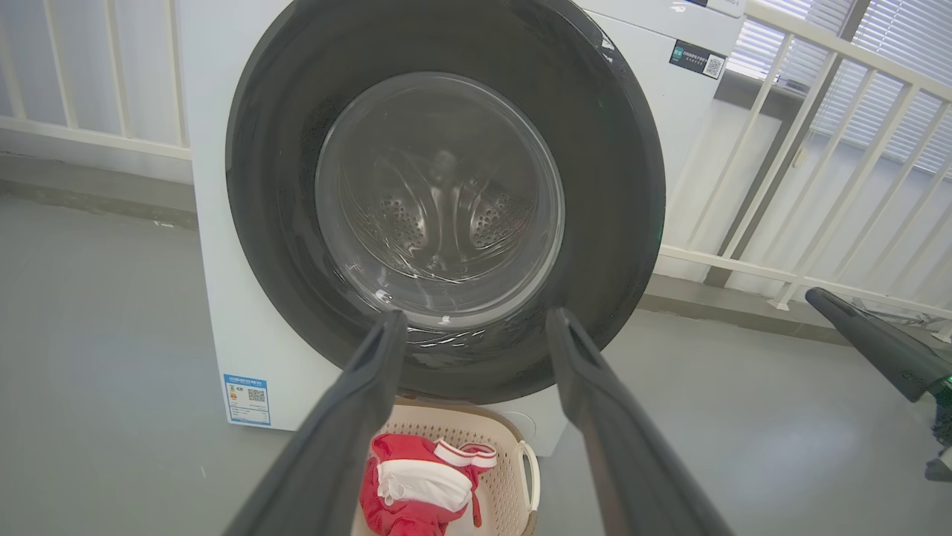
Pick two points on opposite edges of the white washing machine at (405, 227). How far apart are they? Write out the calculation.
Physical size ≈ 56.2 cm
Opposite edges: (200, 227), (660, 227)
Size in the image = 660 − 200 = 460 px
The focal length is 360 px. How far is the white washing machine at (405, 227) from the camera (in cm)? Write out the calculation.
Distance from the camera = focal length × physical size / size in the image = 360 × 56.2 / 460 = 44.0 cm
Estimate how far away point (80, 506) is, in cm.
48.7
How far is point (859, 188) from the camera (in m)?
1.475
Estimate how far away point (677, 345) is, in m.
1.300
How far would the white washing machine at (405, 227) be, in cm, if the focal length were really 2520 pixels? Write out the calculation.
Distance from the camera = focal length × physical size / size in the image = 2520 × 56.2 / 460 = 307.9 cm
